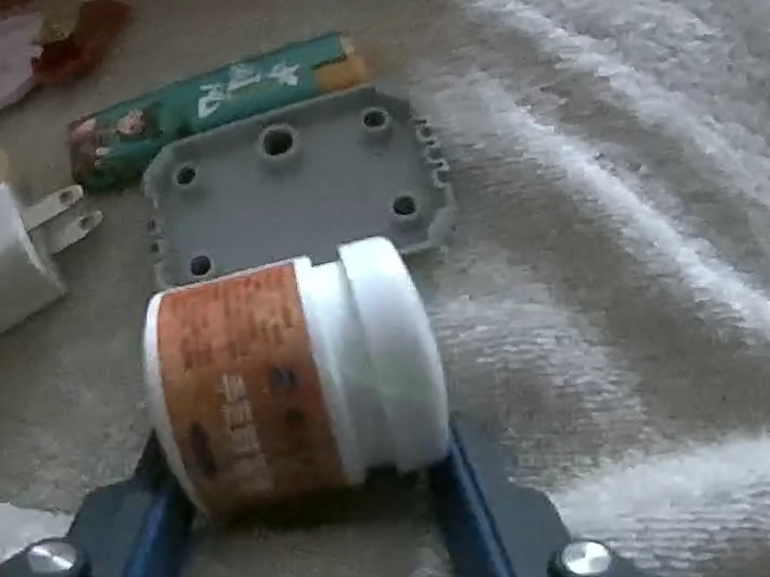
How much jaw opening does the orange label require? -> 2.3 cm
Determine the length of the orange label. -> 3.6 cm
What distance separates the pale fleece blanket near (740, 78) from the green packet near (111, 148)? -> 16.3 cm
